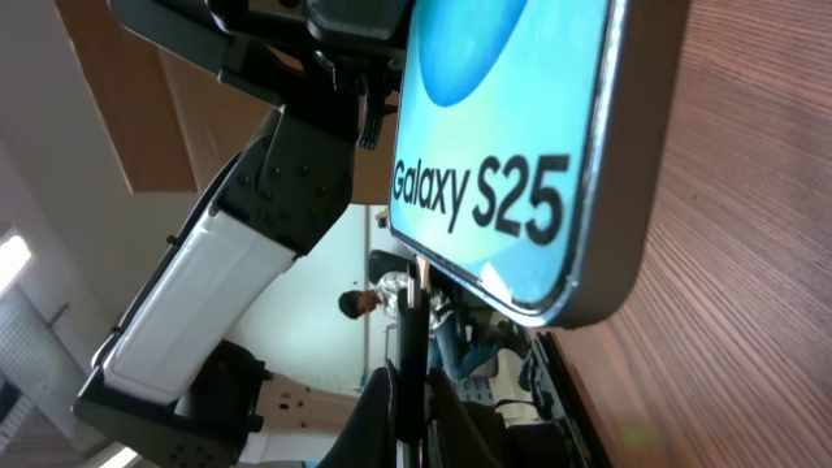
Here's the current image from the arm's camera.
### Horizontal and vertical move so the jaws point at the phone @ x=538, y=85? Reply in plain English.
Shift 1.3 cm right and 6.7 cm up.

